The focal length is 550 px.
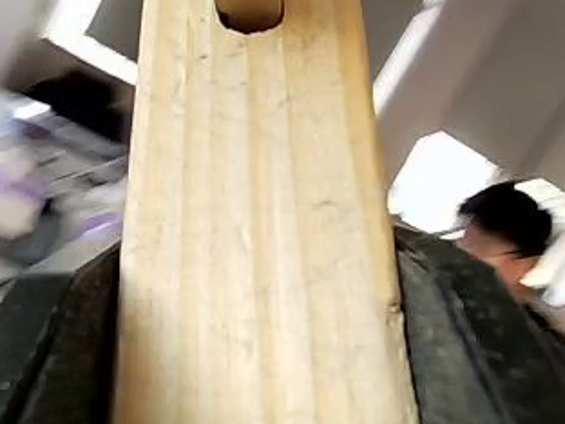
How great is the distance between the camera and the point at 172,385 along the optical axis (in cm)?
7.5

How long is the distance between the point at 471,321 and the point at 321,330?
21 millimetres

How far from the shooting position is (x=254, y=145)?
0.089 meters

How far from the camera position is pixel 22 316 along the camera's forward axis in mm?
66

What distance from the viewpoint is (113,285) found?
82mm

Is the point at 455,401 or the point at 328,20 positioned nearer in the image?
the point at 455,401

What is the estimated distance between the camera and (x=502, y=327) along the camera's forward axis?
0.066m

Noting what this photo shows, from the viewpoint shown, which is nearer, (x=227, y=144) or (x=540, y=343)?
(x=540, y=343)

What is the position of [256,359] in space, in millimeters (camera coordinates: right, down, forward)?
(-4, 21, 77)

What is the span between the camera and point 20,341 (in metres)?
0.062

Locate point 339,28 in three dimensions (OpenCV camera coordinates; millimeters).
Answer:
(10, -33, 98)

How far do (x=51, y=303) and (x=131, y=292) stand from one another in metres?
0.015

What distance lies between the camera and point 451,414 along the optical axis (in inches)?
2.57

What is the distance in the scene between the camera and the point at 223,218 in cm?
8.5

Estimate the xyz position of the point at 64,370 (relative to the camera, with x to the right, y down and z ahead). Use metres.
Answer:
(-0.026, 0.019, 0.064)

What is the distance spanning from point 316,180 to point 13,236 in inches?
33.29

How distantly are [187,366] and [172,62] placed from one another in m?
0.052

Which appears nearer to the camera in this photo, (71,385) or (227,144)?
(71,385)

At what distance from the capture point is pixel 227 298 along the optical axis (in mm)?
80

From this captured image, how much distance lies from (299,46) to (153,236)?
0.042 meters

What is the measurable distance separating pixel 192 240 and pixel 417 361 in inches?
1.44
